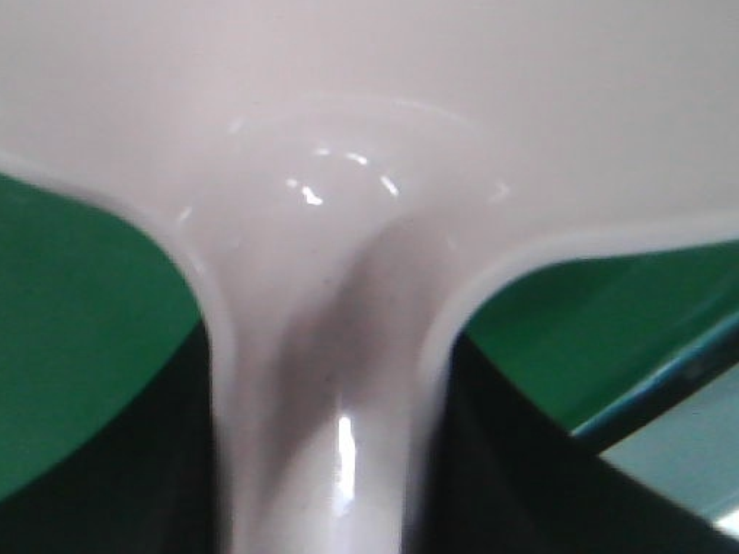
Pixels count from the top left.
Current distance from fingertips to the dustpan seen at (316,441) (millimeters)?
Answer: 21 millimetres
